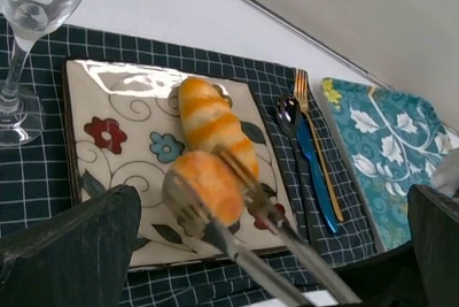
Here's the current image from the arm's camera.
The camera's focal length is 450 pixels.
For the round bun @ (203,171), is its width over 5 cm?
No
Which one is closer up, the floral plate @ (395,140) or the checked placemat @ (13,189)?
That's the checked placemat.
What is the length of the round bun @ (203,171) at its widest or tallest, whichever is longer? Round it.
6 cm.
